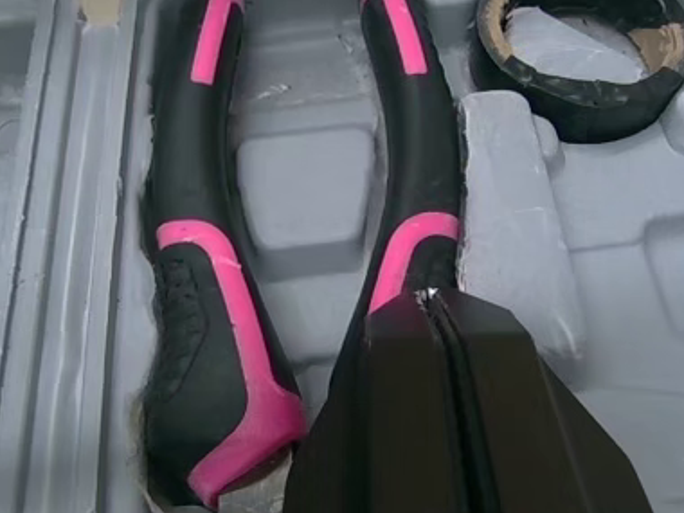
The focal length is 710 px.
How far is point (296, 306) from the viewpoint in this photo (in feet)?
0.412

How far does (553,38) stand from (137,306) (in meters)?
0.100

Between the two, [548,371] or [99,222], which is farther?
[99,222]

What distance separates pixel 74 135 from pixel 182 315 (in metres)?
0.044

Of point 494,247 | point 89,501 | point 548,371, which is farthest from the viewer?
point 494,247

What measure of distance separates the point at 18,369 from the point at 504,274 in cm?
7.6

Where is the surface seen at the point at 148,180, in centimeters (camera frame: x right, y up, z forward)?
(-3.4, 1.3, 12.6)

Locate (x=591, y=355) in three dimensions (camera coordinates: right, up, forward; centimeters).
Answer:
(4.0, -1.6, 11.3)

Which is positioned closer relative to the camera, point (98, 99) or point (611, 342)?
point (611, 342)

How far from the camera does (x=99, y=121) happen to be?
0.132 m

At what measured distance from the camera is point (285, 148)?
0.456ft

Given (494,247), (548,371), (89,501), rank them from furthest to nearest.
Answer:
(494,247)
(89,501)
(548,371)

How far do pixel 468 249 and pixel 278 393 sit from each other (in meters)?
0.039

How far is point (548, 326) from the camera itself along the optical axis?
4.33 inches

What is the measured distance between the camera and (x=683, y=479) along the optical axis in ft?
0.338

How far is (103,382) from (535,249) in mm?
71

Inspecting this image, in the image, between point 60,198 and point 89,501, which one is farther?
point 60,198

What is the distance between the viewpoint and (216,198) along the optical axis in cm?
12.3

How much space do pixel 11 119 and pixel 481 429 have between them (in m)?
0.128

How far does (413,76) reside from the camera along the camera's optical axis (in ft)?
0.439

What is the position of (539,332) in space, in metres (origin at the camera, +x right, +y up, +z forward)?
(0.031, -0.012, 0.109)

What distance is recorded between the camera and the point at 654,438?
106mm

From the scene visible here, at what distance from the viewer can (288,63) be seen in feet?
0.506
